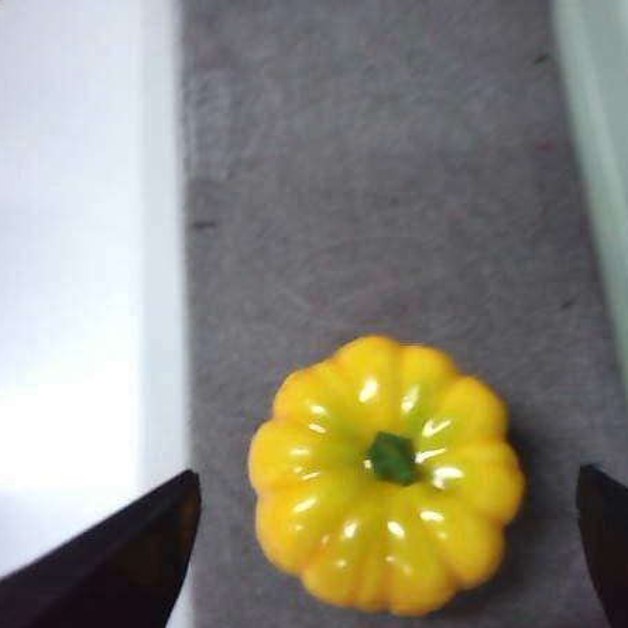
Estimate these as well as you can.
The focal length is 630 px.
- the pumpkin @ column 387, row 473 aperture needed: 68 millimeters
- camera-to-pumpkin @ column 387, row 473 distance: 157 millimeters
